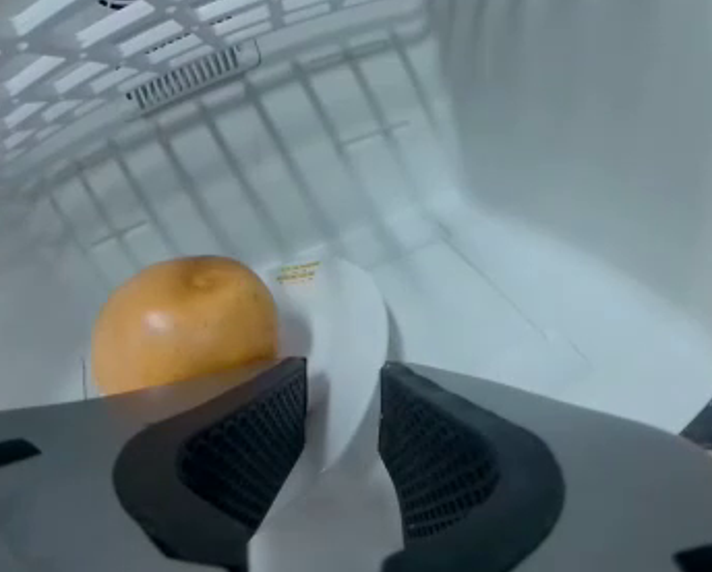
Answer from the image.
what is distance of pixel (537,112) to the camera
13.0 cm
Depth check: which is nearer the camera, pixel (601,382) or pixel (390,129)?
pixel (601,382)
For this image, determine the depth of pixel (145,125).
17.2 cm
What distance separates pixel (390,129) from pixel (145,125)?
17.8 cm
